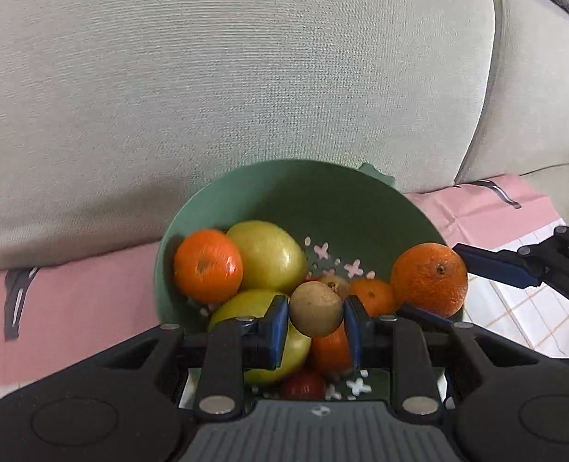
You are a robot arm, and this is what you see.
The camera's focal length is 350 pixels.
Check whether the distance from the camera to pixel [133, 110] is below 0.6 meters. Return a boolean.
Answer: true
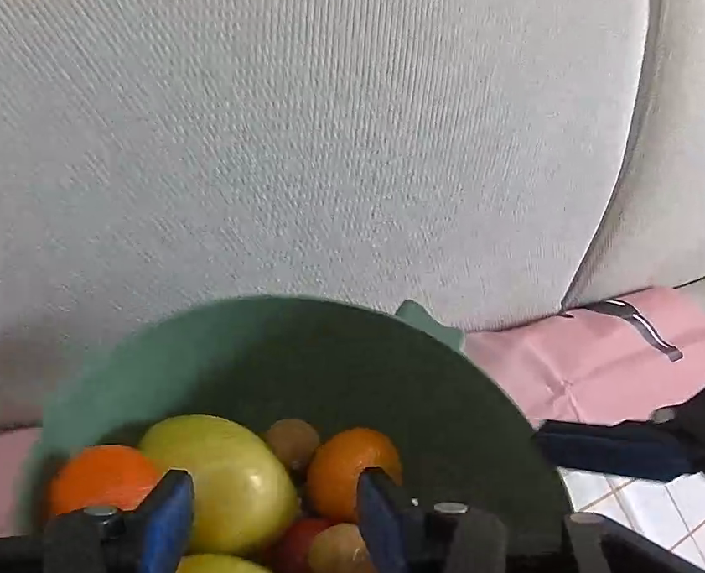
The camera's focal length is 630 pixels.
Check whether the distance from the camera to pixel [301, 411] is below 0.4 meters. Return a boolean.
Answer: true
